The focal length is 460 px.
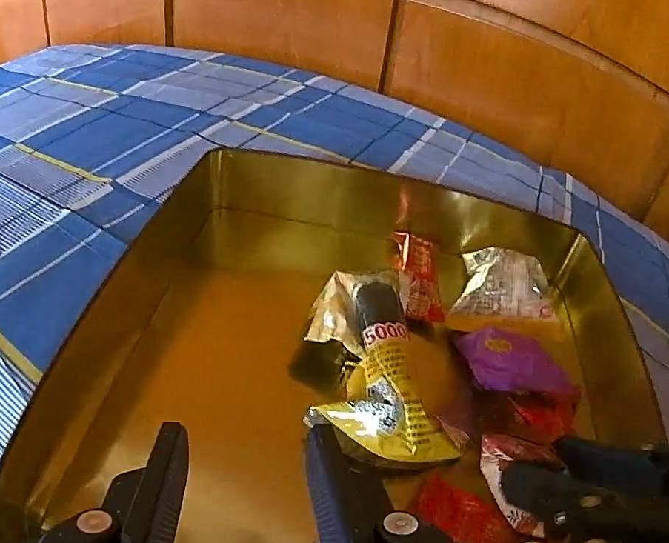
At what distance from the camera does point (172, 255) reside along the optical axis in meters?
0.255

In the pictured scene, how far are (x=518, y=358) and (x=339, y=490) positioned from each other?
0.161m

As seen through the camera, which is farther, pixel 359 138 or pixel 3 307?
pixel 359 138

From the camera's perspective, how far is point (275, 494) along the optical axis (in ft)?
0.584

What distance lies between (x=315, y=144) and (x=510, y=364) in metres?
0.290

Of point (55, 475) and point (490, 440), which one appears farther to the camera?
point (490, 440)

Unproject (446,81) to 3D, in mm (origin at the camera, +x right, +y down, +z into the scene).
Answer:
(154, -246, 549)

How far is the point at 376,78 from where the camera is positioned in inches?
23.17

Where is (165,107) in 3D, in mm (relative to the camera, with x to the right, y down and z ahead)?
(-179, -186, 457)

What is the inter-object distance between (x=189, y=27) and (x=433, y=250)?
59.9 centimetres

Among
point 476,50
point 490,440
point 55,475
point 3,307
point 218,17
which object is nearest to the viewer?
point 55,475

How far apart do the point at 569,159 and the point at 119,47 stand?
2.345 feet

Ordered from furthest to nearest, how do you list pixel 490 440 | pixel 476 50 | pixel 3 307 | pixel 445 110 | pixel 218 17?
pixel 218 17 → pixel 445 110 → pixel 476 50 → pixel 3 307 → pixel 490 440

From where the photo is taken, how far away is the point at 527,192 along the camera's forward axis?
430 mm

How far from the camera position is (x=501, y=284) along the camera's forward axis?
25.7 centimetres

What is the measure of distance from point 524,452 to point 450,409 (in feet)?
0.190

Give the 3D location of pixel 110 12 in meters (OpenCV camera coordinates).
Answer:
(-0.388, -0.502, 0.679)

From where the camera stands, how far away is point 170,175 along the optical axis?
0.352 m

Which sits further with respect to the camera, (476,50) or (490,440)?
(476,50)

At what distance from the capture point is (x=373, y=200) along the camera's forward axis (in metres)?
0.309

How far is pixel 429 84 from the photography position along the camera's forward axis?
0.561m

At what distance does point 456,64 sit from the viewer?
1.737ft

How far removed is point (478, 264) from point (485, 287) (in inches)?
1.16
